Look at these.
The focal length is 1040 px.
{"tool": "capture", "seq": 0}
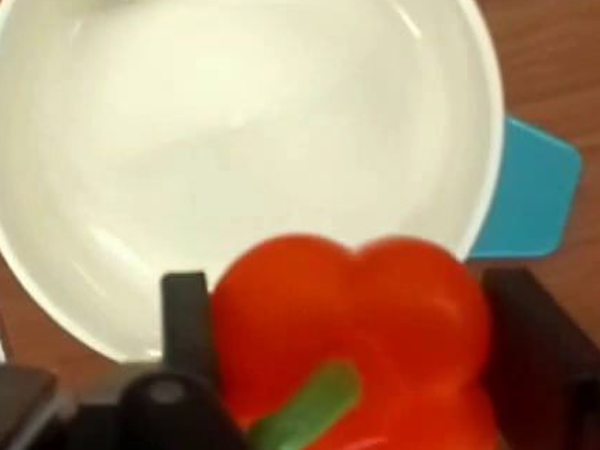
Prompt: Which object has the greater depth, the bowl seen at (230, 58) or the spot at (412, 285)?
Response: The farther one is the bowl seen at (230, 58).

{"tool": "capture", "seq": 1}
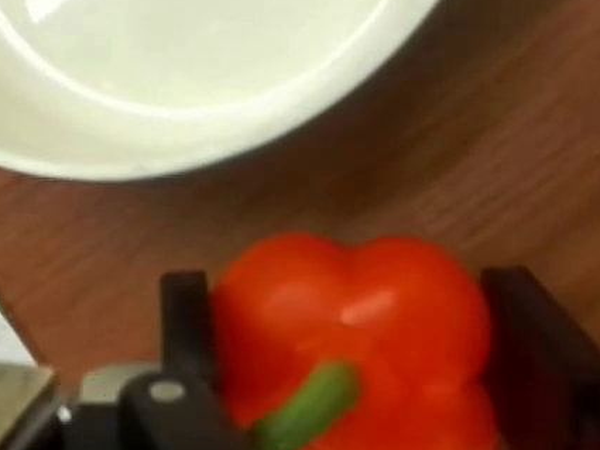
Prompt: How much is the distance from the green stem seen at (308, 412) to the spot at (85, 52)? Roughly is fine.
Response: approx 10 cm

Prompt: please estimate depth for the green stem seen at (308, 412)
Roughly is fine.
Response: 15 cm.

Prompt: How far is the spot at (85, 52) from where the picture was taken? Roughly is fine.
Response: Looks like 21 cm.

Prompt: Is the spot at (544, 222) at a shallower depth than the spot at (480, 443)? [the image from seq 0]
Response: no

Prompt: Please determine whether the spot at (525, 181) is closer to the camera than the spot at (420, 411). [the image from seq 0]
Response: no

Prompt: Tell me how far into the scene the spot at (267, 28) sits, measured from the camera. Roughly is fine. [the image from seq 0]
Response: Depth: 29 cm.

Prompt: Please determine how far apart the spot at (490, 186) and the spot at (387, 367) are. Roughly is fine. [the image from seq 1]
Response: About 7 cm.

